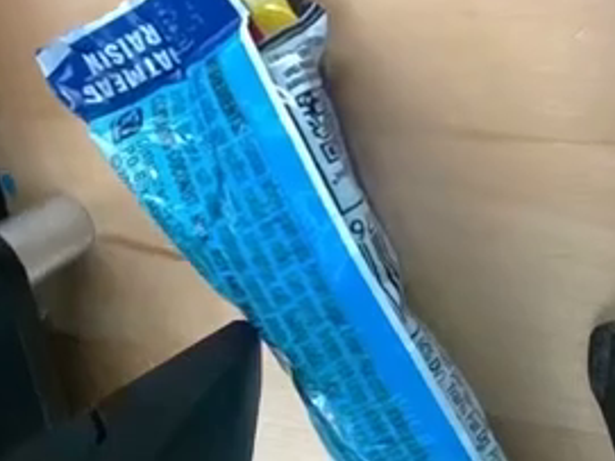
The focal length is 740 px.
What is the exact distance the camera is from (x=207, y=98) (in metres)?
0.083

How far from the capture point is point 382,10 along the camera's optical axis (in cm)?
9.3

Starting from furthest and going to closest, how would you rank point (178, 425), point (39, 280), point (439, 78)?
point (39, 280)
point (439, 78)
point (178, 425)

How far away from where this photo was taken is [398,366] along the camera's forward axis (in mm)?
93

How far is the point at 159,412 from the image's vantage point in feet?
0.247

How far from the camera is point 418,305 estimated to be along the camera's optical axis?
4.26 inches

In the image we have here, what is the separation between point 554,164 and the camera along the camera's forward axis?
9.1 centimetres

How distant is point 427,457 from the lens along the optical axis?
0.097 meters

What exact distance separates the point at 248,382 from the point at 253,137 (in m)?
0.033

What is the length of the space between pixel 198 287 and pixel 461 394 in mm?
50

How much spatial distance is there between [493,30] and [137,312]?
82 millimetres

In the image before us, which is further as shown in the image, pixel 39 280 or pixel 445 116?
pixel 39 280

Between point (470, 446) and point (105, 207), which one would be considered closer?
point (470, 446)

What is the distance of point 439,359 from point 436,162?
26 millimetres

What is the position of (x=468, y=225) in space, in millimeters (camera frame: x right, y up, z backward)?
(22, 1, -99)

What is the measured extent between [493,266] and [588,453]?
0.110ft

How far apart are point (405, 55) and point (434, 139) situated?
0.012 metres

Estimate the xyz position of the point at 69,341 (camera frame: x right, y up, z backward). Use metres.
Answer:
(-0.047, -0.022, -0.147)

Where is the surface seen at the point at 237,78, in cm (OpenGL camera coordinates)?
(-0.8, 1.7, -8.2)

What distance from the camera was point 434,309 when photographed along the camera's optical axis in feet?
0.353

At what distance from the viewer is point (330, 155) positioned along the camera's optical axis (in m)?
0.087

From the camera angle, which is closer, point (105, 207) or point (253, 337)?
point (253, 337)

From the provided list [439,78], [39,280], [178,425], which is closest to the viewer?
[178,425]
